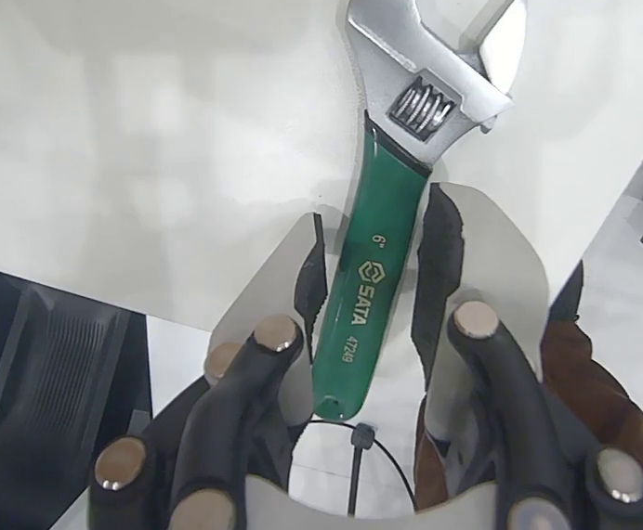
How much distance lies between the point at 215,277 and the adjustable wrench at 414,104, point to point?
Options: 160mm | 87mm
87mm
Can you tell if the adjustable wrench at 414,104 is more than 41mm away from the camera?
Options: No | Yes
Yes
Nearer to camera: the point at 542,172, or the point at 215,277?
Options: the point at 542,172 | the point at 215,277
the point at 542,172
